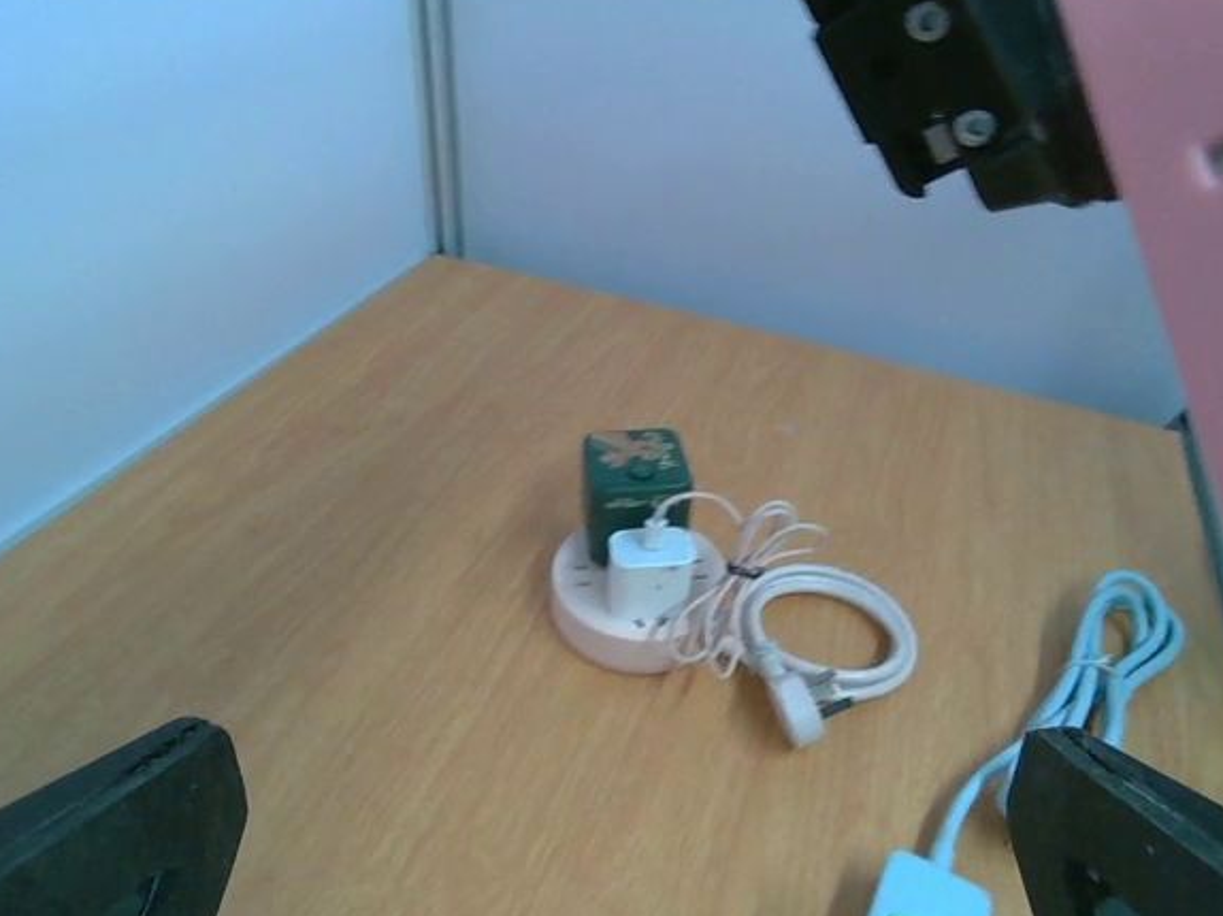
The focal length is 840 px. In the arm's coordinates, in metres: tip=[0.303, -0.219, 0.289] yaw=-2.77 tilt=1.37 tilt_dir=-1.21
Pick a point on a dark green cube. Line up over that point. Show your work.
Dark green cube: at (636, 471)
Spot straight below the gripper: below the picture
Error right in the picture ~ 0.009 m
Error up in the picture ~ 0.304 m
Picture right, in the arm's axes = (cos(yaw), sin(yaw)) = (cos(-2.77), sin(-2.77)) = (-0.932, -0.363)
Picture up, in the arm's axes = (-sin(yaw), cos(yaw)) = (0.363, -0.932)
Move = error right * picture right + error up * picture up = 0.009 * (-0.932, -0.363) + 0.304 * (0.363, -0.932) = (0.102, -0.287) m
Target = tip + move = (0.303, -0.219) + (0.102, -0.287) = (0.405, -0.506) m
Length of the move = sqrt(0.102**2 + (-0.287)**2) = 0.305 m
Lined up before moving (within 0.02 m)? 0.305 >= 0.02, so no
